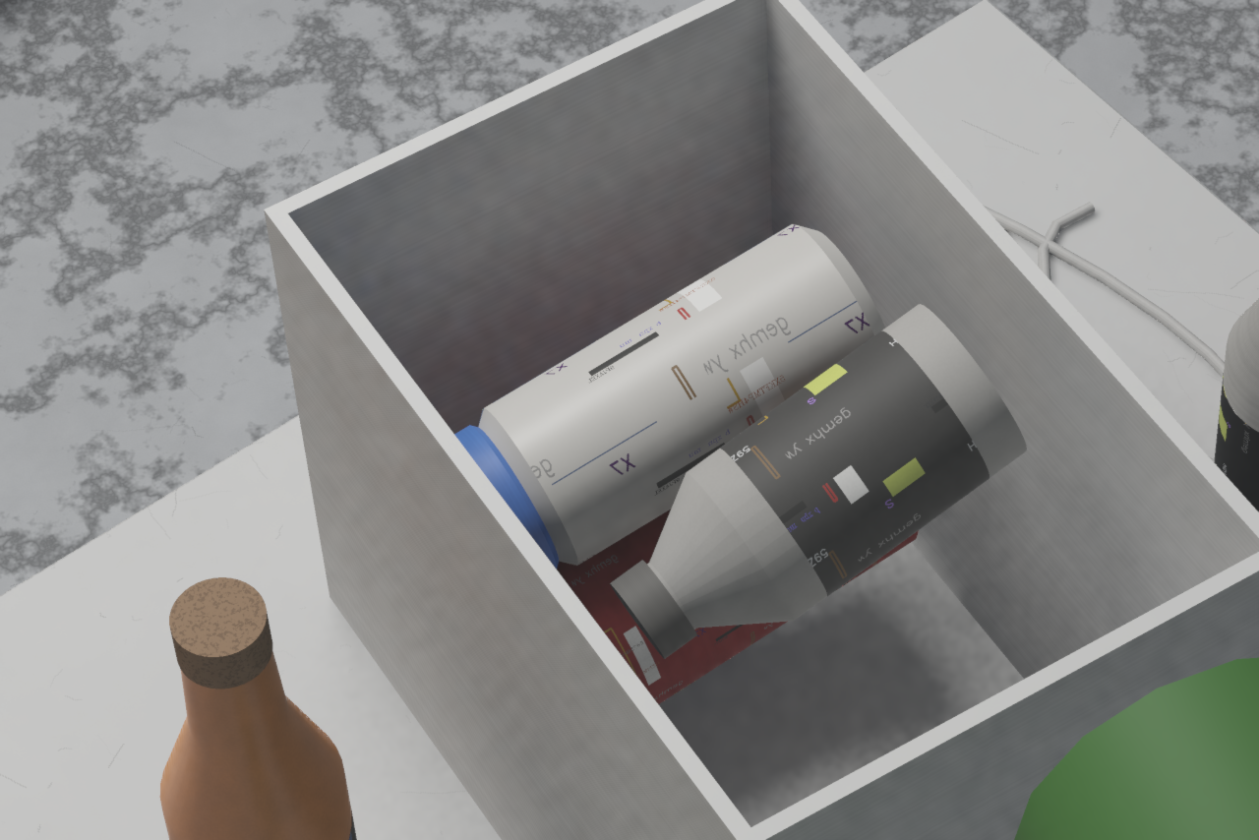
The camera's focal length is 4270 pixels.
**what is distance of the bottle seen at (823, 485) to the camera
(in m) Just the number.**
1.3

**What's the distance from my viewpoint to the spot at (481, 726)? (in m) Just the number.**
1.5

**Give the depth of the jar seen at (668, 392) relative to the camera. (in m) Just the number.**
1.4

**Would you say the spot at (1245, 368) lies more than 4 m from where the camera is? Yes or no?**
No

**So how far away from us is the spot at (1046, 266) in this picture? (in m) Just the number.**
1.7

